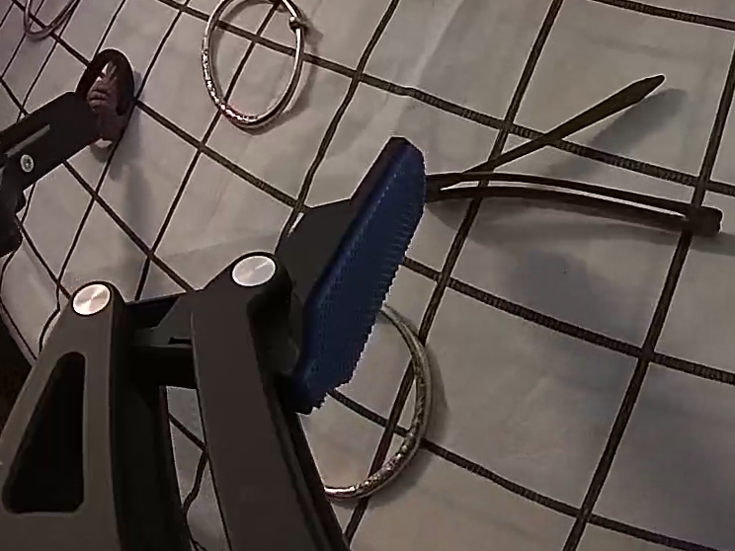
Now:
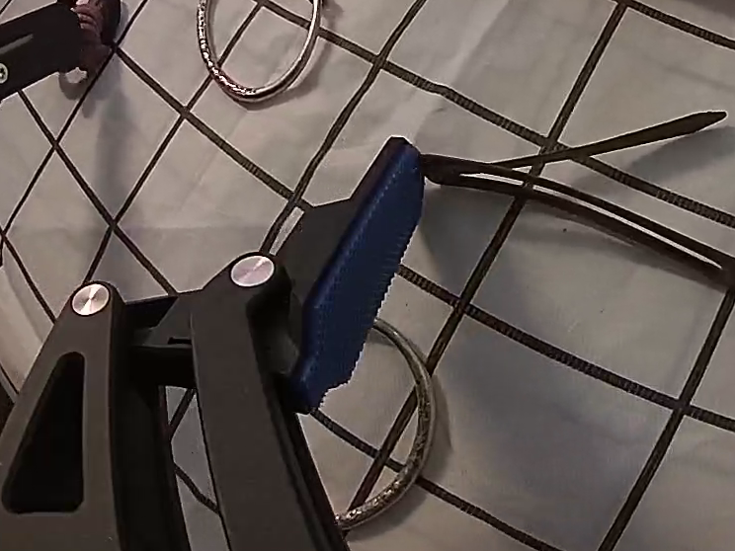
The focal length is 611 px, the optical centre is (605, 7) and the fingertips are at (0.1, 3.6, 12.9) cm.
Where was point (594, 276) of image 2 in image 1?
[559, 240]
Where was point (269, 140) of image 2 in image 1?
[272, 158]
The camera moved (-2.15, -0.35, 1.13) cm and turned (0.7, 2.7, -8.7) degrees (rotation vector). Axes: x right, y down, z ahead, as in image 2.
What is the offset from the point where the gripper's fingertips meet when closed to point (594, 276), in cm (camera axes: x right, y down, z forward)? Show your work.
Same point in image 1: (559, 240)
Lens distortion: large, but it has little effect on this depth
With the camera's turn undone = (559, 240) rotated by (-0.7, -2.7, 8.7) degrees = (494, 238)
Shift in x = 494 − 594 = -100 px
Pixels from centre = 494 − 605 = -111 px
Depth = (focal length × move right − pixels from centre × move ahead) ÷ shift = (611 × (-2.15) − (-111) × 1.13) ÷ (-100) = (-1313.65 − (-125.43)) ÷ (-100) = -1188.22 ÷ (-100) = 11.9 cm
Right of the camera ≈ -0.2 cm
Down from the camera ≈ 5.6 cm
Offset = (right, down, depth) − fingertips = (-0.2, 5.6, 11.9) − (0.1, 3.6, 12.9) = (-0.3, 2.0, -1.0) cm
Would closing now pinch that exact spot? maybe
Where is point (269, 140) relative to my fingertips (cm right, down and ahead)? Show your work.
Same point in image 1: (272, 158)
Lens distortion: too large to triangulate
Depth ≈ 12.7 cm
Right of the camera ≈ -8.0 cm
Down from the camera ≈ 3.2 cm
Offset = (right, down, depth) − fingertips = (-8.0, 3.2, 12.7) − (0.1, 3.6, 12.9) = (-8.1, -0.4, -0.2) cm
Would closing now pinch that exact spot? no
